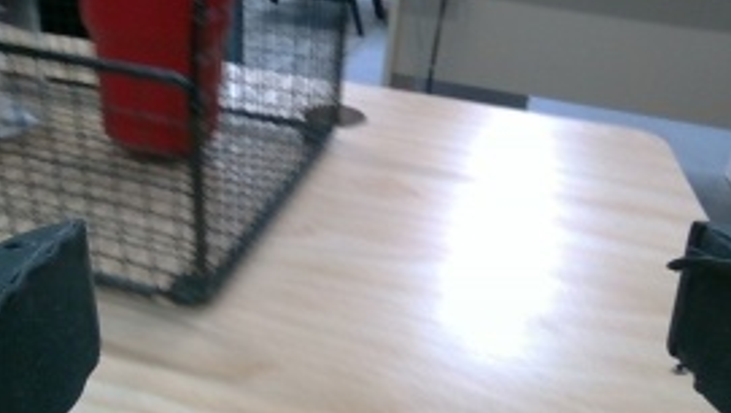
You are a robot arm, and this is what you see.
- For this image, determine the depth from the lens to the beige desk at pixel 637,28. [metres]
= 1.492
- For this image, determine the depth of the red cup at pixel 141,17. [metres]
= 0.292
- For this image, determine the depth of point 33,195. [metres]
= 0.302
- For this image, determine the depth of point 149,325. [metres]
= 0.230
